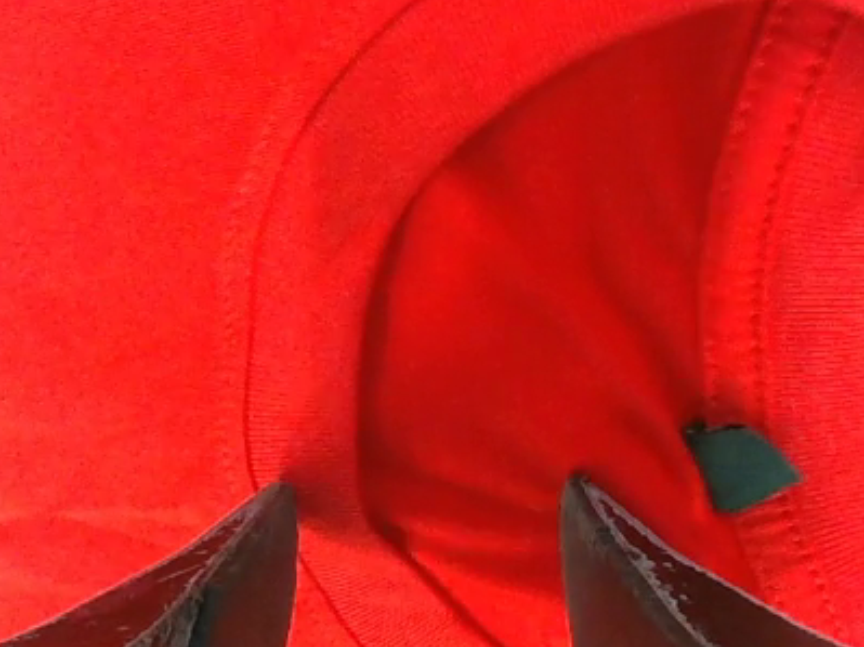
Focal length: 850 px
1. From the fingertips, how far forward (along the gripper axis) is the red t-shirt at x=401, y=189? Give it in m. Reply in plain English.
The red t-shirt: 0.022 metres.
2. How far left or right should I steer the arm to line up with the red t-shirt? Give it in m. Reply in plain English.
I'd say 0.004 metres left.
